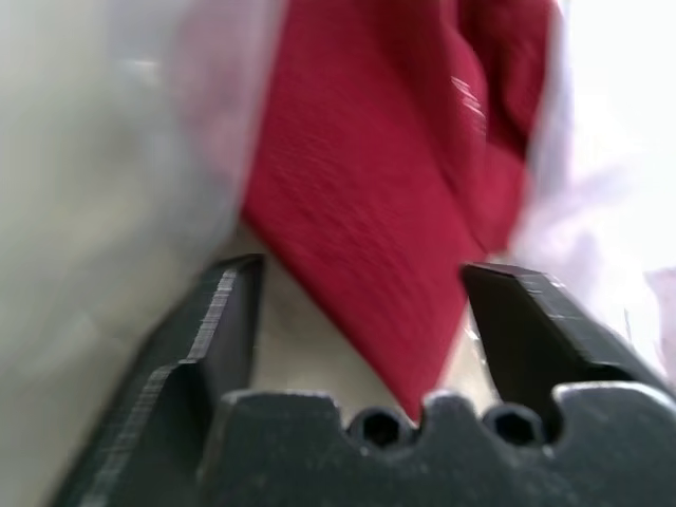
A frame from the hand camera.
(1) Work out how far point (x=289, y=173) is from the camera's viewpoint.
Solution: 9.7 cm
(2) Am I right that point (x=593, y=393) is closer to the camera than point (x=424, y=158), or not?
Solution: yes
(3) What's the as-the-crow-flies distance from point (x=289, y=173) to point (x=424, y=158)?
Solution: 5.9 cm
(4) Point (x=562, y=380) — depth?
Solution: 6.5 cm
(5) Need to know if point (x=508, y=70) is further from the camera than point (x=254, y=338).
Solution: yes
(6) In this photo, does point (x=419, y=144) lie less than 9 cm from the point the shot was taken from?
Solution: no
